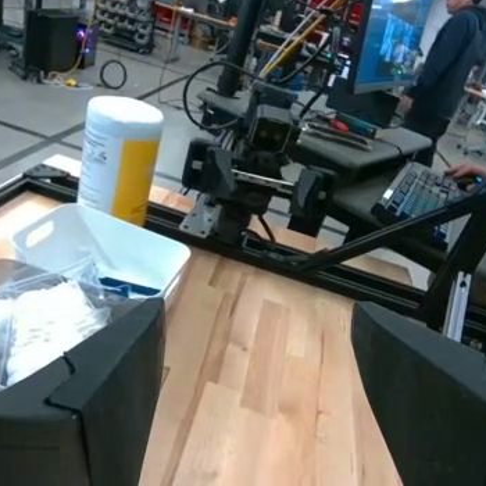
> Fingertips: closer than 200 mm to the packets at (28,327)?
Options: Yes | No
No
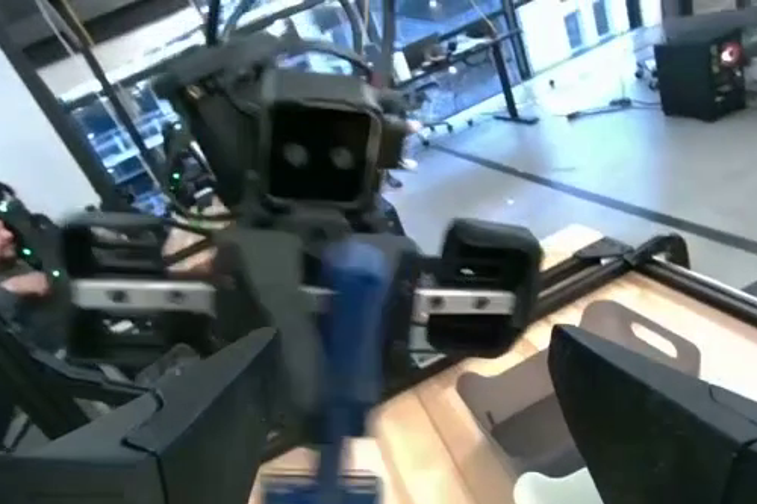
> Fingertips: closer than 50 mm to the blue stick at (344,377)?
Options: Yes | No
Yes
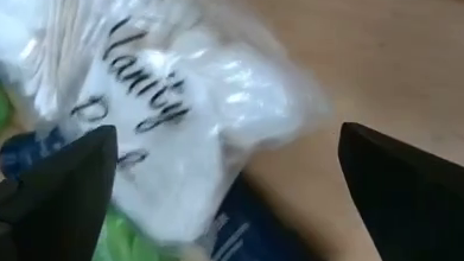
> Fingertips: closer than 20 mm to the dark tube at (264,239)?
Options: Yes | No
No
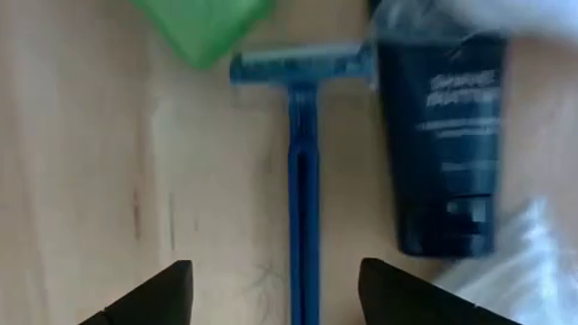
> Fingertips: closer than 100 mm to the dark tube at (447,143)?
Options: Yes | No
Yes
